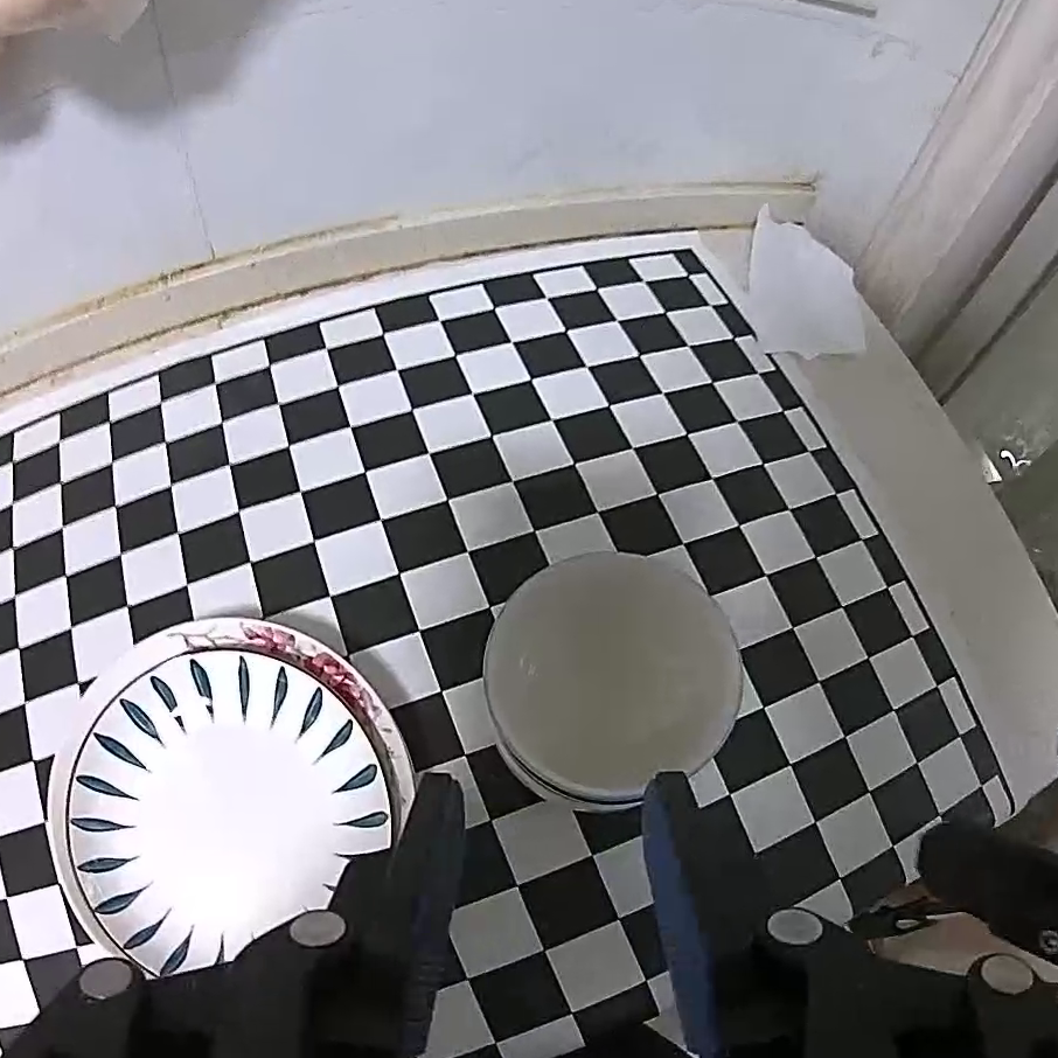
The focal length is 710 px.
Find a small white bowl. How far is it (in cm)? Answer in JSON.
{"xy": [611, 658], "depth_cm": 30.1}
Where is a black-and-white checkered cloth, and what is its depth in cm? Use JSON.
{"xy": [364, 479], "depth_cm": 43.4}
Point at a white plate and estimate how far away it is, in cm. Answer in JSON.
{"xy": [222, 773], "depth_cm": 33.5}
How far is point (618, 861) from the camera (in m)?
0.36
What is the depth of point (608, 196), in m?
0.52
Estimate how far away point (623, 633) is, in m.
0.30
